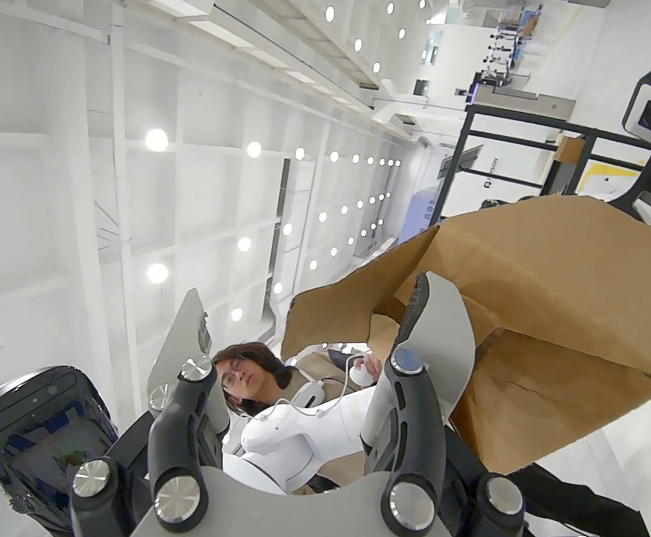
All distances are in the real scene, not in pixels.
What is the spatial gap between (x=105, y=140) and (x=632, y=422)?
202.25 inches

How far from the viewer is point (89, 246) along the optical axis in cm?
377.7

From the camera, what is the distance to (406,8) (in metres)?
5.531

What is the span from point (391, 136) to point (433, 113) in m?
1.680

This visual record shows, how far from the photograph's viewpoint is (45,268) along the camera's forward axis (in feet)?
11.558

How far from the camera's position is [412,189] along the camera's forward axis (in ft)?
23.748

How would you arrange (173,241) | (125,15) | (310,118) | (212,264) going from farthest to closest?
(310,118)
(212,264)
(173,241)
(125,15)

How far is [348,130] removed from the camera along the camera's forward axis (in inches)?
273.89

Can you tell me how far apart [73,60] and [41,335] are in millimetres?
3228

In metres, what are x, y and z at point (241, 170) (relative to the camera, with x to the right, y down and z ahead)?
(-1.496, -1.620, 5.350)

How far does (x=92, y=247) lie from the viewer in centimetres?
380.6

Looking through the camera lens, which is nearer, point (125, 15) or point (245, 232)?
point (125, 15)

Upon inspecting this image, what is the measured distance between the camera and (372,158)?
7.525 metres

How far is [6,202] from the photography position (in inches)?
120.39

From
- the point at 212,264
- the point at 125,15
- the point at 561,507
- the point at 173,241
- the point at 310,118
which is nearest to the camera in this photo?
the point at 561,507

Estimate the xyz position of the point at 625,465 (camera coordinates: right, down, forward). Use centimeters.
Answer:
(117.6, 76.3, 116.6)

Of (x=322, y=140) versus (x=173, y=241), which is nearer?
(x=173, y=241)

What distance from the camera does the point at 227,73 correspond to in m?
4.716

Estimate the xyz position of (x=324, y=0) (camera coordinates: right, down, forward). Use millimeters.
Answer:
(-50, -3957, 4749)

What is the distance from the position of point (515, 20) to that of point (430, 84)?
160.0 centimetres

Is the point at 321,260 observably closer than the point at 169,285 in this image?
No

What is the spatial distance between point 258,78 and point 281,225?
264.9 centimetres

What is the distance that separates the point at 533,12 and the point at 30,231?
21.531 feet
